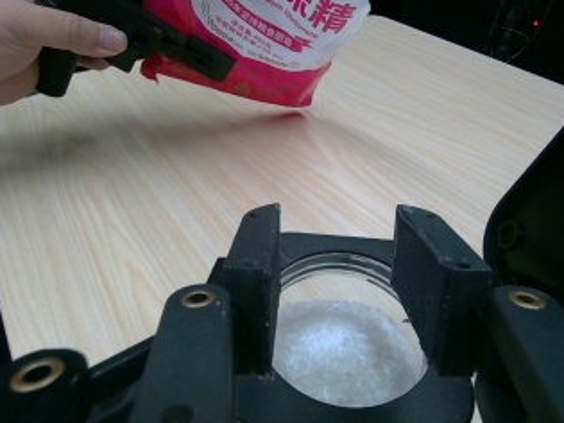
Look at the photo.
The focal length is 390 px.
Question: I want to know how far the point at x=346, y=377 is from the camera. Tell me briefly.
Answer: About 13.8 cm.

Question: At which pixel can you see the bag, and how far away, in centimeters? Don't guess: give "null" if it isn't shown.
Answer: x=273, y=36, 27.7 cm

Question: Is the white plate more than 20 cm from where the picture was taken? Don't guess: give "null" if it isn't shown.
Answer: null

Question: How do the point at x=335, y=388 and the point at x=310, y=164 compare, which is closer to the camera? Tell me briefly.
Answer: The point at x=335, y=388 is nearer.

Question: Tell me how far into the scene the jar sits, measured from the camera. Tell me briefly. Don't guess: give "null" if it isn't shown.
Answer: 14.5 cm, roughly.

